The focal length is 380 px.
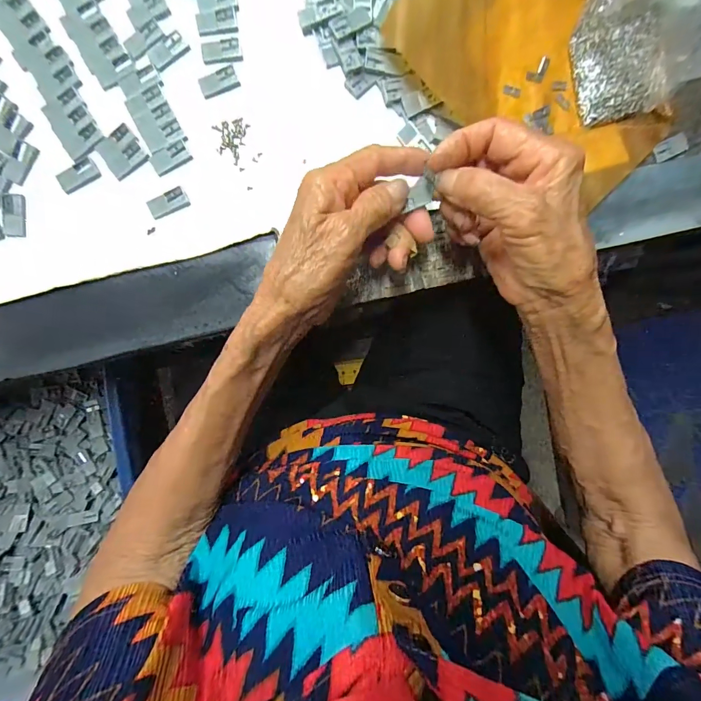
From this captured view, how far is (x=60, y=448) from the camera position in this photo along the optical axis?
43.4 cm

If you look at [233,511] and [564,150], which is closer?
[564,150]

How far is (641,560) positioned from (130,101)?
0.462 m

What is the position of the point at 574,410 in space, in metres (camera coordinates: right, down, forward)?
(0.151, 0.041, 0.257)

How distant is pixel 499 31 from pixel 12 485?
640 mm

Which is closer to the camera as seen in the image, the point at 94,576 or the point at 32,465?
the point at 94,576

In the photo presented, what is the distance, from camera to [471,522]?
239 millimetres

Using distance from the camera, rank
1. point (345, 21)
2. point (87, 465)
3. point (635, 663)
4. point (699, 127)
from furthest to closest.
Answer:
point (87, 465), point (699, 127), point (345, 21), point (635, 663)

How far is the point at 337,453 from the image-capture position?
0.985 feet

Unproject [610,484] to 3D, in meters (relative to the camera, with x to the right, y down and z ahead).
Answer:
(0.181, 0.093, 0.262)

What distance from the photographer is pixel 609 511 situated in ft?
0.903

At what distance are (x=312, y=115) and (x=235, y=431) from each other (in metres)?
0.226

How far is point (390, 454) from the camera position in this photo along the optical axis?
290mm

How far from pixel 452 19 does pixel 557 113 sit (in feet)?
0.327

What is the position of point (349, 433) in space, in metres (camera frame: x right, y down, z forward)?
(0.000, 0.072, 0.328)

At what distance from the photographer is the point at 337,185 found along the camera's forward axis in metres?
0.205

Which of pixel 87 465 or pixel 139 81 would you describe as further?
pixel 87 465

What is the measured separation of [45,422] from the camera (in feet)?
1.419

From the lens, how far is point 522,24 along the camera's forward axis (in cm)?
28.2

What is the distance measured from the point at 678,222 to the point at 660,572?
247 millimetres

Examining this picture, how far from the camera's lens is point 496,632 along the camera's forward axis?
7.35 inches

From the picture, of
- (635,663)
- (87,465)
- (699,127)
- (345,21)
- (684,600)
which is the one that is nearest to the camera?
(635,663)

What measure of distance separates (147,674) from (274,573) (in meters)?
0.070
